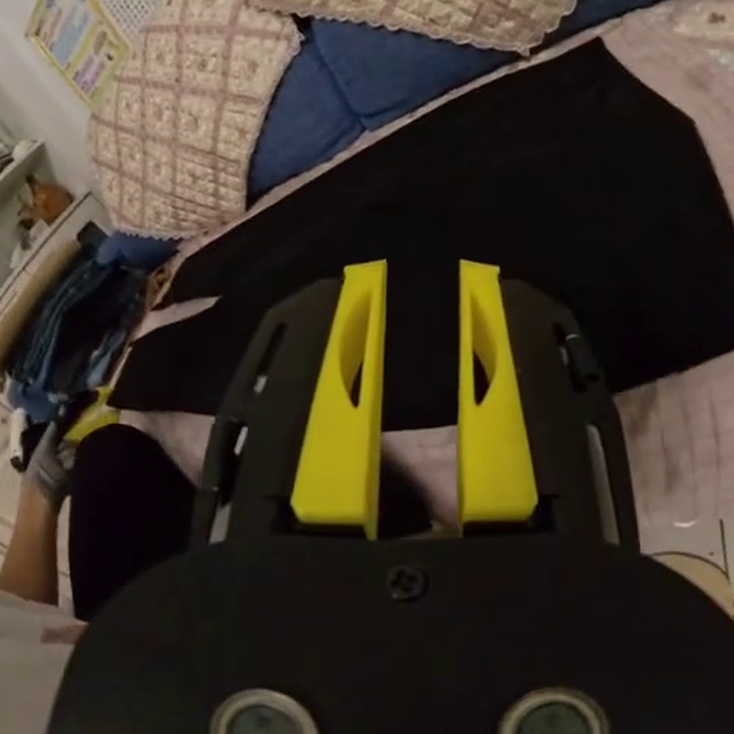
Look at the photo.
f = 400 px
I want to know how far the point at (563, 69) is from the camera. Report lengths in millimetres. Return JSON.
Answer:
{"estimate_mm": 464}
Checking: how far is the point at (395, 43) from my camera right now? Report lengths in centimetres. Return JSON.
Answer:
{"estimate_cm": 64}
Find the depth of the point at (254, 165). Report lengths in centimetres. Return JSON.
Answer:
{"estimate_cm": 99}
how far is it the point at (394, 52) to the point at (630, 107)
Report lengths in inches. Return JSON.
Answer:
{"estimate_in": 21}
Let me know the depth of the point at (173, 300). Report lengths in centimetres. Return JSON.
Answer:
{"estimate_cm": 104}
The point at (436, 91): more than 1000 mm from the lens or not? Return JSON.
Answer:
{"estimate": false}
